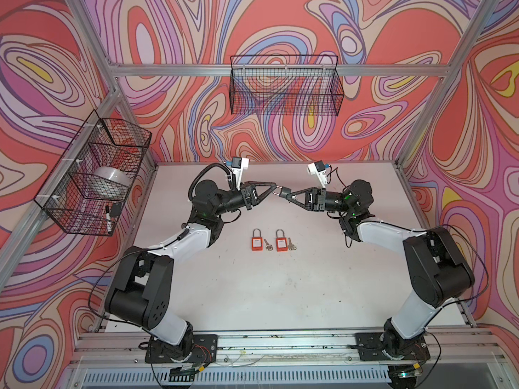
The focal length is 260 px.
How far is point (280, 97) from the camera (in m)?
1.040
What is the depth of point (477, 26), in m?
0.814
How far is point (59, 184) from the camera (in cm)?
65.5
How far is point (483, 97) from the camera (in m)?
0.806
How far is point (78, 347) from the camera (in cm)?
75.1
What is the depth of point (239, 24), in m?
0.841
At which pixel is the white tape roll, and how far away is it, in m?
(108, 175), 0.753 m
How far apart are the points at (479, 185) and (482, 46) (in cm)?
44.0
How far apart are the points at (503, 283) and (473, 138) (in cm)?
44.4
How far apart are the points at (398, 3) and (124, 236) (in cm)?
125.4
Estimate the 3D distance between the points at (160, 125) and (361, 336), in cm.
107.4
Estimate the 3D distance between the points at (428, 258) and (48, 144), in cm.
92.2
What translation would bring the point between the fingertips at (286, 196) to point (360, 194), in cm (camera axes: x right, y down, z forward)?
18.7, -0.6, -8.3
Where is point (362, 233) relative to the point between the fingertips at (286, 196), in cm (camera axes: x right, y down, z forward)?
19.3, 9.4, -7.9
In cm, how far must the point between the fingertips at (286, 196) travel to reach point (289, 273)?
31.0
